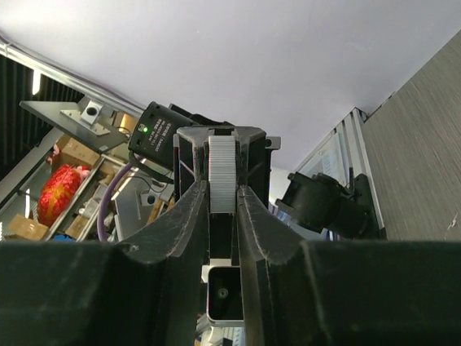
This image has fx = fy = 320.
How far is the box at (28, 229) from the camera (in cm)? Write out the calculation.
Actual span ≈ 34.5 cm
Opposite edges: (10, 222), (44, 236)
Span in the image = √((44 − 10)² + (236 − 222)²) = 37 px
Distance from the camera = focal length × actual span ÷ span in the image = 320 × 34.5 ÷ 37 = 298.4 cm
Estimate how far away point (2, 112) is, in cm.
301.8
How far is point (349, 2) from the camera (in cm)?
59.7
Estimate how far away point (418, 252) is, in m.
0.03
